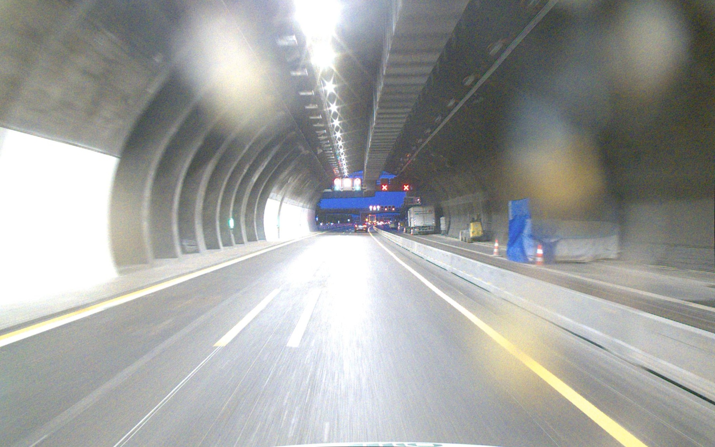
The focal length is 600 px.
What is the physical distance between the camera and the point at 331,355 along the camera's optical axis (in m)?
6.87

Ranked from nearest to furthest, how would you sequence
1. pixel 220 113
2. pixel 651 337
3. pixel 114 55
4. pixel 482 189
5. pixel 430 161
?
pixel 651 337 < pixel 114 55 < pixel 220 113 < pixel 482 189 < pixel 430 161

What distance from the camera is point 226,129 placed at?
24.6 m

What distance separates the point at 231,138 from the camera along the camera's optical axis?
25.1 m

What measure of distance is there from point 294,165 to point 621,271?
2989 centimetres

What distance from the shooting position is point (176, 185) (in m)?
21.5

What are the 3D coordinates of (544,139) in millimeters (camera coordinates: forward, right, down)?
(28035, 8457, -3570)

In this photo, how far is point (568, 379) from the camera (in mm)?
5955

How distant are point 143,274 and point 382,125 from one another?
18.5m

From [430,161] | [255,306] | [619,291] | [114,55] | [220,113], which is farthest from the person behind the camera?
[430,161]

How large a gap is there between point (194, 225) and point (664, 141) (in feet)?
57.7

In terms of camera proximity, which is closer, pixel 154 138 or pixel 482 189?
pixel 154 138

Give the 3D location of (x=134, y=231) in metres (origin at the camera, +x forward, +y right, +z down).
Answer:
(18.35, -6.99, 0.34)

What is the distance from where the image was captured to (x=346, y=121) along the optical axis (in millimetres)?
39681

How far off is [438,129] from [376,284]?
2596 cm

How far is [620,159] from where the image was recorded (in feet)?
74.2

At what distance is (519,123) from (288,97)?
11117 millimetres

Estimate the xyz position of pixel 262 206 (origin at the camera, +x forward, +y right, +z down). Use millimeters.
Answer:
(43341, -7242, -884)

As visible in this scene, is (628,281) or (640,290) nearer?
(640,290)

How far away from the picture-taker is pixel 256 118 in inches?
1117

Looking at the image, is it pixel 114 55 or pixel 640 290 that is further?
pixel 640 290

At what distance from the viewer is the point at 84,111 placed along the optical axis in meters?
12.9

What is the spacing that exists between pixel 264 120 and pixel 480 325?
70.0 ft
